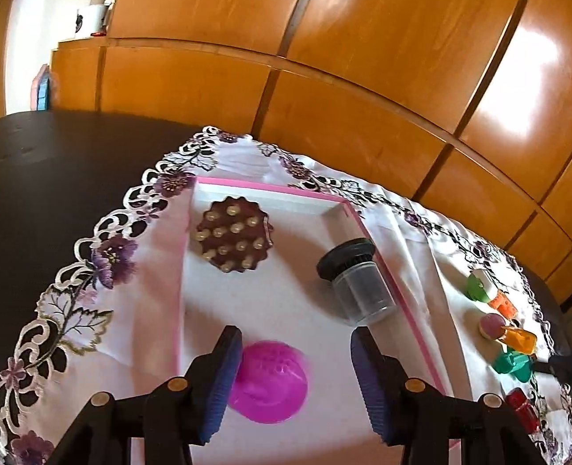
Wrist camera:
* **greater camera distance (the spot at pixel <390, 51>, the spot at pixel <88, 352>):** the spot at pixel <390, 51>
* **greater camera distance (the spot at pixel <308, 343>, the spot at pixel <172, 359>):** the spot at pixel <308, 343>
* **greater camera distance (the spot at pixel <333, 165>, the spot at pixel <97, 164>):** the spot at pixel <333, 165>
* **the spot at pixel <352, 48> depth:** 0.398 m
